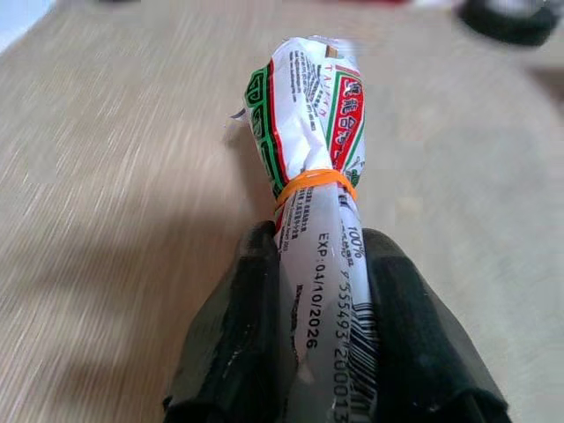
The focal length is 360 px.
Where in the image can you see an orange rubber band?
(313, 182)

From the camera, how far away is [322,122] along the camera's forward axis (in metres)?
0.116

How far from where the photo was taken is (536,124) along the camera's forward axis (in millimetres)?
211

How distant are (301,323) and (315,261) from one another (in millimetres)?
13

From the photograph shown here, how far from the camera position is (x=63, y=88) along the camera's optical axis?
191mm

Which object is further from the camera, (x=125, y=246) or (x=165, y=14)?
(x=165, y=14)

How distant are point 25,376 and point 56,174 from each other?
0.084 meters

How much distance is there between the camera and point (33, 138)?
166 mm

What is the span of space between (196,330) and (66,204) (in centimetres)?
11.2

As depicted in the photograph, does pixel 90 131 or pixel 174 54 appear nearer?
pixel 90 131

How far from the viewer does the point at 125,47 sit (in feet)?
0.729

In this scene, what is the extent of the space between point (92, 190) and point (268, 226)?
92 mm

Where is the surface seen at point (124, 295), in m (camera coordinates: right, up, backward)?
(-0.056, -0.029, -0.125)

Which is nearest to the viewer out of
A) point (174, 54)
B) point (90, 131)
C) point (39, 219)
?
point (39, 219)

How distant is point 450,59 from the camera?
25.2cm

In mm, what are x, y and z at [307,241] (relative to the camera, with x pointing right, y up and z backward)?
(5, -6, -78)

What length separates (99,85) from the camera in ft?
0.644

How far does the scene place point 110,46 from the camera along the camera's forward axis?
0.726 ft

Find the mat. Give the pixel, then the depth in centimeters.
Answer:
(106, 175), 15.6 centimeters
